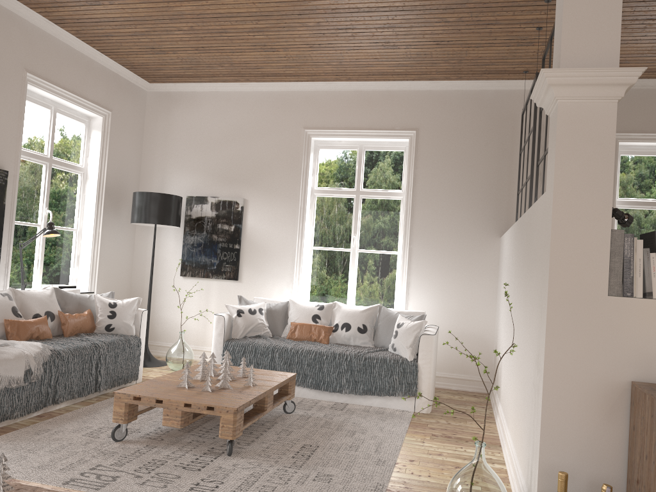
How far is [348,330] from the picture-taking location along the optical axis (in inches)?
201

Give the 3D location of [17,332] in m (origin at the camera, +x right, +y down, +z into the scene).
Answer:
(-2.19, 0.61, 4.01)

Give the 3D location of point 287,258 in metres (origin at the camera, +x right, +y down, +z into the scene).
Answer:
(-0.44, 0.13, 6.12)

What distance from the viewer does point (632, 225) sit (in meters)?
5.55

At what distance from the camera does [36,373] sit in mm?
3707

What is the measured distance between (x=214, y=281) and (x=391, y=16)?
3374mm

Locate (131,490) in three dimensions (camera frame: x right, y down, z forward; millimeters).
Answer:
(-927, 1153, 2681)

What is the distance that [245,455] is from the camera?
328cm

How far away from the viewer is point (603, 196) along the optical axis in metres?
2.33

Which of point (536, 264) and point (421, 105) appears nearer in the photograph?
point (536, 264)

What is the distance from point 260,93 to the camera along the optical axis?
20.7 feet

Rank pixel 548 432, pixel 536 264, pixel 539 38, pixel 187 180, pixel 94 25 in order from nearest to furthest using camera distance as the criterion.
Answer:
pixel 548 432, pixel 536 264, pixel 539 38, pixel 94 25, pixel 187 180

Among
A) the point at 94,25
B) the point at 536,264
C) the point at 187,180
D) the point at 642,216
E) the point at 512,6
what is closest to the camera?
the point at 536,264

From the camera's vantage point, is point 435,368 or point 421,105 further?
point 421,105

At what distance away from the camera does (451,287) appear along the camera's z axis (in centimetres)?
571

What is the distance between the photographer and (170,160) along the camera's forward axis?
6503 mm

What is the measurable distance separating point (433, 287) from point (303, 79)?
2570mm

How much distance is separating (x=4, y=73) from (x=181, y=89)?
2160mm

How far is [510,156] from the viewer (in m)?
5.65

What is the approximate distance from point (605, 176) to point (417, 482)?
1832 mm

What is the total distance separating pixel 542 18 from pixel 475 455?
329 cm

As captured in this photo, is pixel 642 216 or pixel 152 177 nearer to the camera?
pixel 642 216

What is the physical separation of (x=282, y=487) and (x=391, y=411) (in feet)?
6.11
